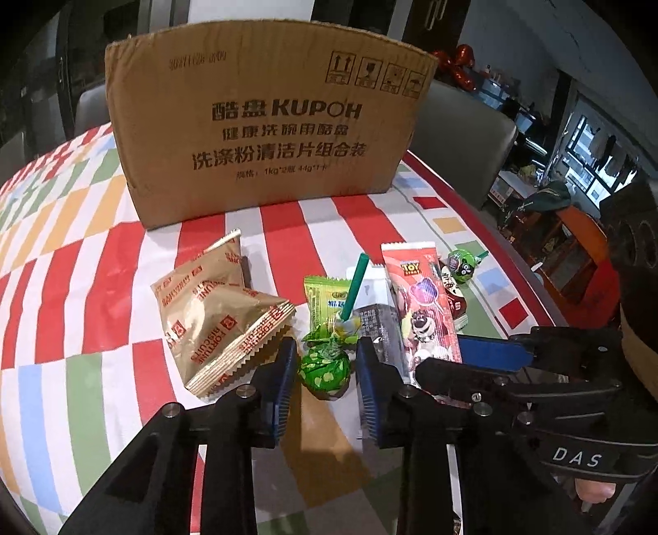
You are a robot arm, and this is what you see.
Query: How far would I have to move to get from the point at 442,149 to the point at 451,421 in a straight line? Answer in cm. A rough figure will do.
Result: Straight line: 71 cm.
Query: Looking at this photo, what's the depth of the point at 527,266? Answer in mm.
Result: Approximately 224 mm.
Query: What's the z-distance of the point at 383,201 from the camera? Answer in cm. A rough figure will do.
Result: 24 cm or so.
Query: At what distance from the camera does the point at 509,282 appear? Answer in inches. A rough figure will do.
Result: Maybe 8 in.
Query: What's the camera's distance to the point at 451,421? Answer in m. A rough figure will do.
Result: About 0.06 m from the camera.
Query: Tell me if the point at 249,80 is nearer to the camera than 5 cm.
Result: nope
